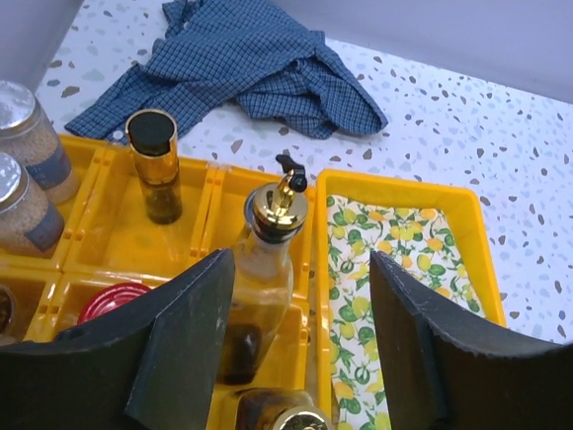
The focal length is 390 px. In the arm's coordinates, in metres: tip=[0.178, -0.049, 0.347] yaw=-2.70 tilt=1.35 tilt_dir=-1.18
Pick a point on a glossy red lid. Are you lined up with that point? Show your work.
Glossy red lid: pixel (120, 294)
Spot straight below the gripper: (246, 340)
Offset right in the image ≈ -0.105 m
Offset up in the image ≈ 0.030 m
Image right, in the arm's axes = (cos(yaw), sin(yaw)) = (cos(-2.70), sin(-2.70)) = (-0.904, -0.427)
Image up, in the arm's axes = (-sin(yaw), cos(yaw)) = (0.427, -0.904)
Move = offset right · image right + offset up · image up = -0.105 · (-0.904, -0.427) + 0.030 · (0.427, -0.904) = (0.108, 0.018) m
Goal = tip + move = (0.178, -0.049) + (0.108, 0.018) = (0.286, -0.031) m
Distance to move = √(0.108² + 0.018²) = 0.109 m
Lined up (within 0.02 m)? 0.109 ≥ 0.02, so no
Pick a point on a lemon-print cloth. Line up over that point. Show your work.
Lemon-print cloth: pixel (416, 236)
Spot straight below the gripper: (246, 340)
Offset right in the image ≈ 0.237 m
Offset up in the image ≈ 0.165 m
Image right, in the arm's axes = (cos(yaw), sin(yaw)) = (cos(-2.70), sin(-2.70)) = (-0.904, -0.427)
Image up, in the arm's axes = (-sin(yaw), cos(yaw)) = (0.427, -0.904)
Move = offset right · image right + offset up · image up = 0.237 · (-0.904, -0.427) + 0.165 · (0.427, -0.904) = (-0.144, -0.250) m
Goal = tip + move = (0.178, -0.049) + (-0.144, -0.250) = (0.034, -0.299) m
Distance to move = √((-0.144)² + (-0.250)²) = 0.289 m
Lined up to begin with (within 0.02 m)? 0.289 ≥ 0.02, so no
